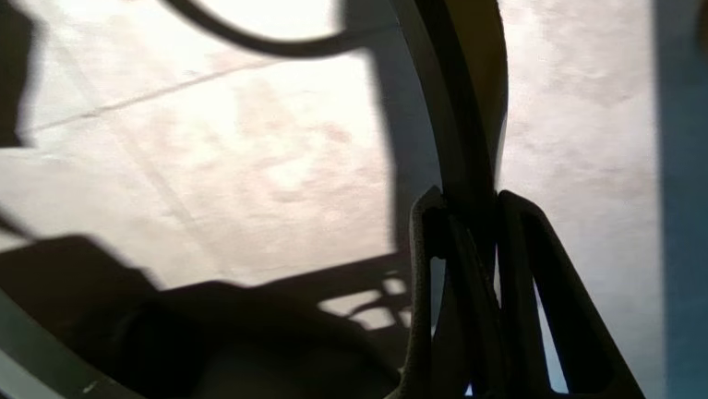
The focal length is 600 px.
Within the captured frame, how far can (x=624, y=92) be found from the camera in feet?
1.741

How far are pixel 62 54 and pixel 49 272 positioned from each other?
283mm

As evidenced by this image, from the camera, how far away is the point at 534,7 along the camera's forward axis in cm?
48.9

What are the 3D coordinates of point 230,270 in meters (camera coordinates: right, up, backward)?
(-0.139, -0.082, -0.702)

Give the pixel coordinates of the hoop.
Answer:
(459,83)

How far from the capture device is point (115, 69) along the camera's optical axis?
1.806ft

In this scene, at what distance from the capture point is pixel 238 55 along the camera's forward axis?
53.5cm

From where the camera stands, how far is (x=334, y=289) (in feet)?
2.334

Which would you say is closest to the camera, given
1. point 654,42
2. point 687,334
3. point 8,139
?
point 654,42

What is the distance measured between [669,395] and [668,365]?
0.083 meters

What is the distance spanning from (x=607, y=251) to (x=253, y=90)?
1.375 feet

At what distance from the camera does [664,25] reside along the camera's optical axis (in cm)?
48.9

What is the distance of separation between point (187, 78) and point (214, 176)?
4.17 inches

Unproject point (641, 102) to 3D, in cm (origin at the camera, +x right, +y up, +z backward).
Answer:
(26.9, 9.3, -53.5)

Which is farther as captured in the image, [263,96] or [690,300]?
[690,300]

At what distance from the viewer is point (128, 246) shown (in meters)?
0.683

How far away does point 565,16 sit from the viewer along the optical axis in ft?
1.613

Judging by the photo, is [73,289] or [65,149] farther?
[73,289]
